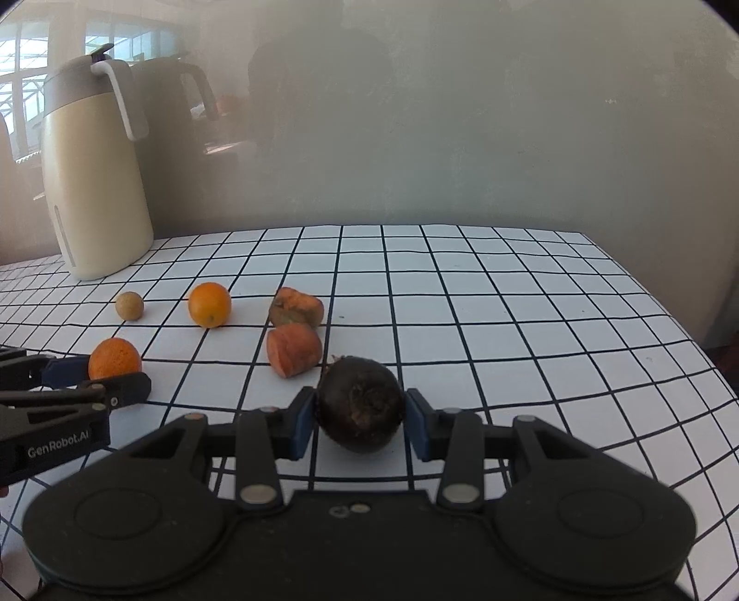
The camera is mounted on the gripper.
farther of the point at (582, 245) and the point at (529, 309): point at (582, 245)
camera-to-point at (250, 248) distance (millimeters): 363
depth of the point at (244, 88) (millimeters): 331
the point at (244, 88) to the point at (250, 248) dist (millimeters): 199
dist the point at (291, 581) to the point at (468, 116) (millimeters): 435
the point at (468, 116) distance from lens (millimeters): 348
